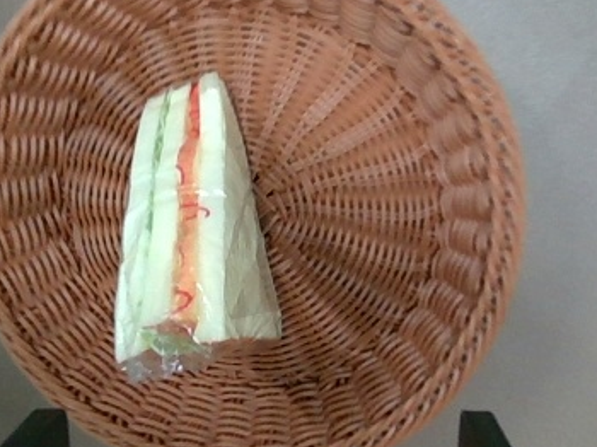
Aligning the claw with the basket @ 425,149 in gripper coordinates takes 7.1 centimetres right and 5.1 centimetres up.
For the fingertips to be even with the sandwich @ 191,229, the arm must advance 13.7 centimetres.
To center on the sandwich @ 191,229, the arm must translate left.
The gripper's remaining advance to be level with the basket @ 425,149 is 20.5 centimetres.
